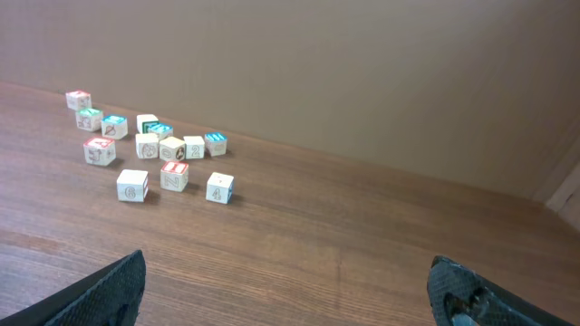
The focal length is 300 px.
The distance from the gripper fingertips to the cube at (131, 180) is what? Answer: 33.2 cm.
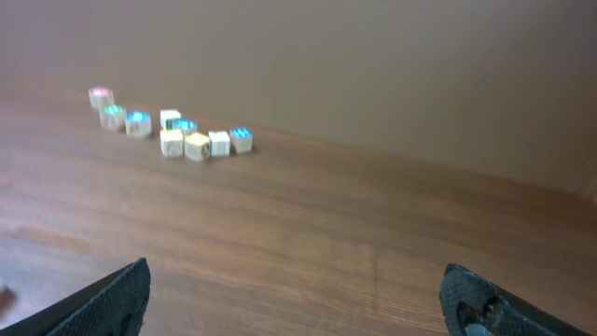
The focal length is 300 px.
The distance from the gripper fingertips to the cube at (198, 148) is what? Answer: 40.6 cm.
